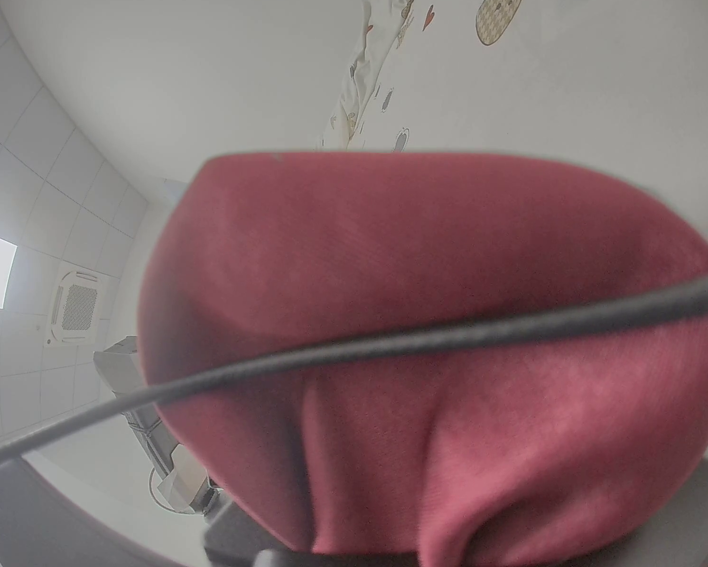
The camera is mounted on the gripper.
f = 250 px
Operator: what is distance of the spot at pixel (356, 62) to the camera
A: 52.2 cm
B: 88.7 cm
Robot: A: 52.2 cm
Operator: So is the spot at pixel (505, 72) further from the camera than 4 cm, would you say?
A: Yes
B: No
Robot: A: Yes
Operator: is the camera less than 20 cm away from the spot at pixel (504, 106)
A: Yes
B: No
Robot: A: Yes
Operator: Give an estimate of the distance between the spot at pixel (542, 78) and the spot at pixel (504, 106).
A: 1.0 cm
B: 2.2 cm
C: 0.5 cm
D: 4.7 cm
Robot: B: 2.2 cm
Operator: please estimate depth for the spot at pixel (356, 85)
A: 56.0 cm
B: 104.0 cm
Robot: A: 56.0 cm
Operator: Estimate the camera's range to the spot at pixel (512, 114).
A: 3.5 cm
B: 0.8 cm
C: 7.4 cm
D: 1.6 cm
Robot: C: 7.4 cm
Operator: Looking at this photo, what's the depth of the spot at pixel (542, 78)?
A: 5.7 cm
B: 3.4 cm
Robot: A: 5.7 cm
